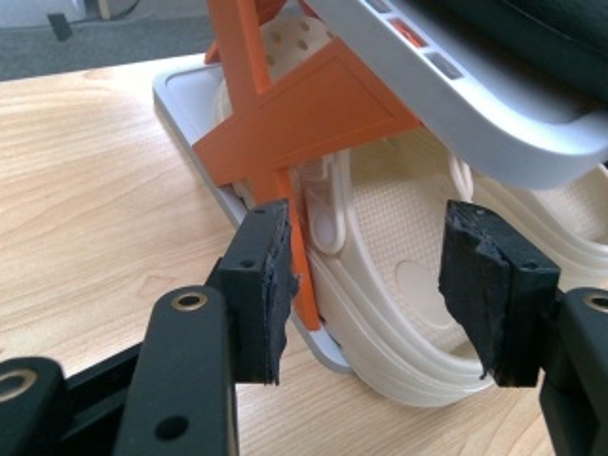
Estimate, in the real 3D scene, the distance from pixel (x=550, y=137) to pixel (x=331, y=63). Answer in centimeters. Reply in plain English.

Roughly 6.5 cm in a straight line.

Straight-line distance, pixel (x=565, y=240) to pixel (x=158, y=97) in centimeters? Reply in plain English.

The distance is about 28.0 cm.

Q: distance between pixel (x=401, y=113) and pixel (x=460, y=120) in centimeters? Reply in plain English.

Approximately 1.8 cm.

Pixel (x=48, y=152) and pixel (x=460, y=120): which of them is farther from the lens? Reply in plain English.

pixel (x=48, y=152)

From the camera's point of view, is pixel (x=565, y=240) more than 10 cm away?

Yes.

